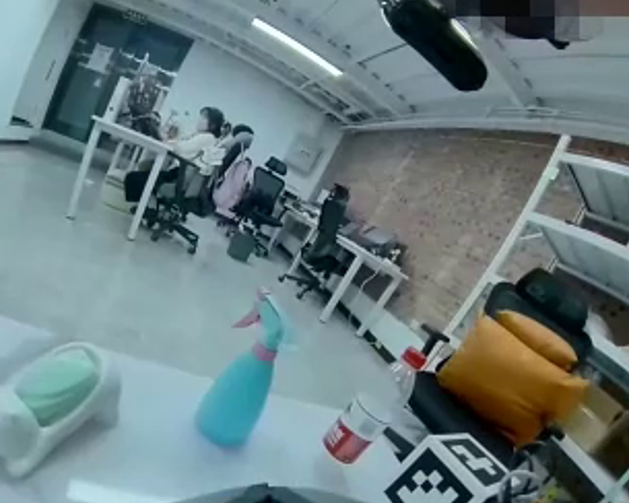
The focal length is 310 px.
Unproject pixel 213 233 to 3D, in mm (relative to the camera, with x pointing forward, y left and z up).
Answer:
(3981, 1299, 261)

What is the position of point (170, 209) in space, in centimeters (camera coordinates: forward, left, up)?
(272.5, 130.0, 43.4)

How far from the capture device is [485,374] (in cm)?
110.1

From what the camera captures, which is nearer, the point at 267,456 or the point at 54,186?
the point at 267,456

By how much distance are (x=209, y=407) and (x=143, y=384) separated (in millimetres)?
110

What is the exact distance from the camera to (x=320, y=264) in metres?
3.338

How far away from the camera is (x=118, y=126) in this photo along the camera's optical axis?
1892mm

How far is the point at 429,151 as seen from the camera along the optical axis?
371.9 centimetres

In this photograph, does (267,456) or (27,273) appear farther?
(27,273)

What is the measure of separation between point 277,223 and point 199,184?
1803 mm

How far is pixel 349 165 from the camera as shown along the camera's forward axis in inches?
200.72

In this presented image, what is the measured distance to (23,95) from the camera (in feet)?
11.560

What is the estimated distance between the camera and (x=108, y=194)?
277.1 centimetres

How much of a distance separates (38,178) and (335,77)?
4.013 meters

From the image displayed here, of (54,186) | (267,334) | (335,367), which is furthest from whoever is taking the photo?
(54,186)

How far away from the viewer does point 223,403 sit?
1.100 feet

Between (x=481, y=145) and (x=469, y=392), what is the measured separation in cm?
279.3

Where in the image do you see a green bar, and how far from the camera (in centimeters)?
(56, 388), 20.8 centimeters

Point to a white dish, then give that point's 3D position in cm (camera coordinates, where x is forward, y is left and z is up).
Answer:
(5, 423), at (15.2, 25.3, -12.7)
